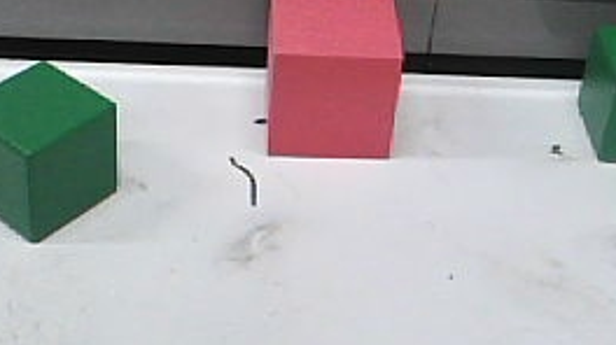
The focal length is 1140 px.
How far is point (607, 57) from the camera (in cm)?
55.0
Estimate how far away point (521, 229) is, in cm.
51.2
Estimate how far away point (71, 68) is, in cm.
58.5
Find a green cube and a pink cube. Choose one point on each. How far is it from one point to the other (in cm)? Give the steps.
Green cube: at (36, 136), depth ≈ 46.6 cm
Pink cube: at (332, 33), depth ≈ 52.4 cm
Offset across the image ≈ 12.8 cm
Depth offset = 52.4 - 46.6 = 5.8 cm
Total distance = √(offset across the image² + depth offset²) = √(12.8² + 5.8²) = 14.1 cm
